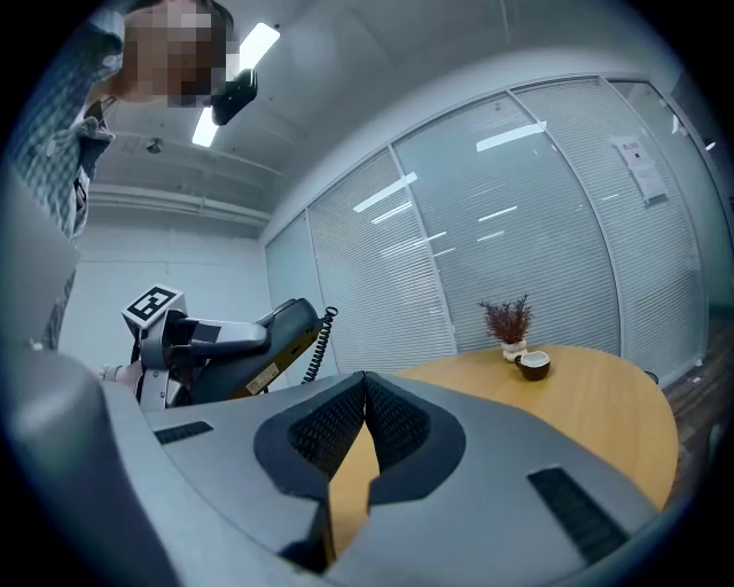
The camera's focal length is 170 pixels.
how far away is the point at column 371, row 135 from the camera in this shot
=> ~1.24 m.
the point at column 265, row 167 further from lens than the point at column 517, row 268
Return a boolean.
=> True
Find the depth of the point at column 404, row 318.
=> ~1.15 m.
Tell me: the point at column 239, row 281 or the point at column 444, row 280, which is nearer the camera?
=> The point at column 444, row 280.
